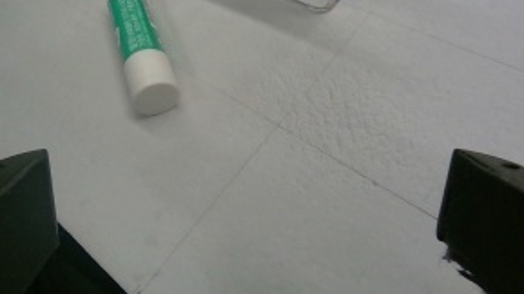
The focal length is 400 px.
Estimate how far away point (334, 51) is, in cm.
22.1
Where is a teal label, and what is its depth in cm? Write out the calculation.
Pixel: (136, 31)
Edge pixels: (117, 28), (149, 17)
Size in the image = √((149 − 117)² + (28 − 17)²) = 34 px
Real size ≈ 2.0 cm
Depth = focal length × real size ÷ size in the image = 400 × 2.0 ÷ 34 = 23.5 cm
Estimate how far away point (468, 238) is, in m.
0.08
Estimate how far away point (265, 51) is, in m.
0.23
